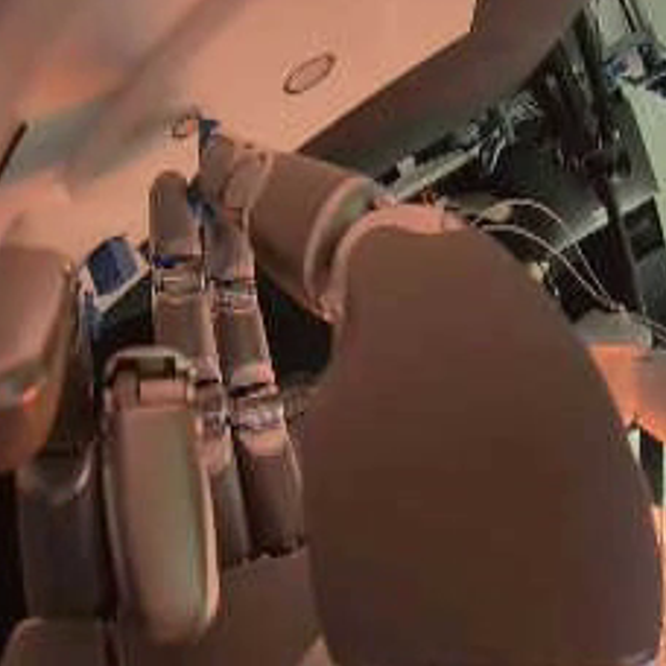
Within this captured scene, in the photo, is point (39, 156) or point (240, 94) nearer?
point (39, 156)

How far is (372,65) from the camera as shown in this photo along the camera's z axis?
181 mm

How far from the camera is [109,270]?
0.167 meters

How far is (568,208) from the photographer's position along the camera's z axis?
1251 mm

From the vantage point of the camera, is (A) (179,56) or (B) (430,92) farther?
(B) (430,92)

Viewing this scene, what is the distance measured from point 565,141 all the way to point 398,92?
0.442 metres

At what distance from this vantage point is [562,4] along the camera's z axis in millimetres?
240

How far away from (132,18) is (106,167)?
5.3cm

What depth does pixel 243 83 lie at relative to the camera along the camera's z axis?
0.393 feet

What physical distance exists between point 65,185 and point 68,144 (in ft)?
0.065

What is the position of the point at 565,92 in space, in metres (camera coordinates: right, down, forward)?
(0.353, -0.288, 0.489)

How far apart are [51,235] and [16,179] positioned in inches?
1.68

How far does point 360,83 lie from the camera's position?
7.65 inches

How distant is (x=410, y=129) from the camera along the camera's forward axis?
41.8 cm

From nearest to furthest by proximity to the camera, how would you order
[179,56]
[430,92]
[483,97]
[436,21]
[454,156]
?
[179,56] < [436,21] < [430,92] < [483,97] < [454,156]

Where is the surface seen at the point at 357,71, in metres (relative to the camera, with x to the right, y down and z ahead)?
(0.013, -0.103, 0.177)

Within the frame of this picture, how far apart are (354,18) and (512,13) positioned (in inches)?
6.53

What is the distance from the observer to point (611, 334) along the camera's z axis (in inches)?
17.38

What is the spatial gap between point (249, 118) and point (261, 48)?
0.146ft

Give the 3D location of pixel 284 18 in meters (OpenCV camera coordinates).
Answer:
(-0.014, -0.073, 0.099)

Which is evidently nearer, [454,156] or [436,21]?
[436,21]

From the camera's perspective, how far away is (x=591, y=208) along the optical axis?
3.980 feet

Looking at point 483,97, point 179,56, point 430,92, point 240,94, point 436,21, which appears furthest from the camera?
point 483,97
